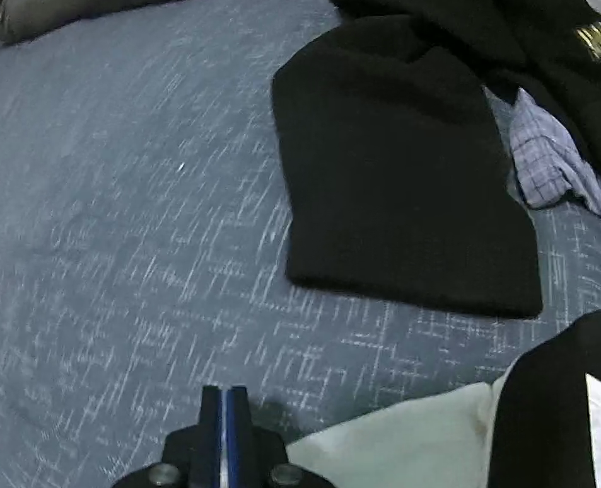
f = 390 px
In this picture, how far from the camera is the spot at <463, 20>? Give it in millimetres. Answer in a sentence. The z-distance from the camera to the spot at <463, 20> is 217 millimetres.
At what distance from the camera does the spot at <244, 118> appear? Give it in millimetres. Tell me briefly. The depth of the spot at <244, 118> is 230 millimetres.
In terms of distance to the camera, which is greater: the spot at <82, 101> or the spot at <302, 326>? Answer in a sentence. Out of the spot at <82, 101> and the spot at <302, 326>, the one further from the camera is the spot at <82, 101>.
